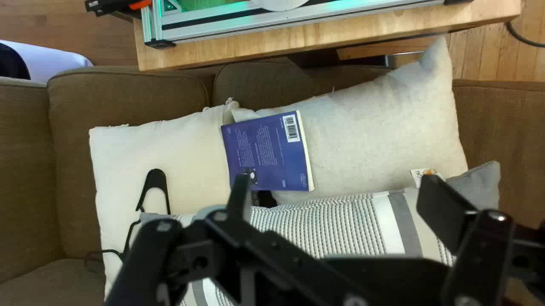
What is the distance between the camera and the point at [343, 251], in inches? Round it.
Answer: Its depth is about 20 inches.
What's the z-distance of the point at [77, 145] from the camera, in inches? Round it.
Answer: Depth: 39 inches.
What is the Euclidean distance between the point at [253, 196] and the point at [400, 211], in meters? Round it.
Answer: Somewhere around 0.34 meters.
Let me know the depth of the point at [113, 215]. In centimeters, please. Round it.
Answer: 75 centimeters from the camera.
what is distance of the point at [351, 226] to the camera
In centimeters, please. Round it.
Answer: It's about 50 centimeters away.
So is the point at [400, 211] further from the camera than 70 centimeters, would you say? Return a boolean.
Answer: false
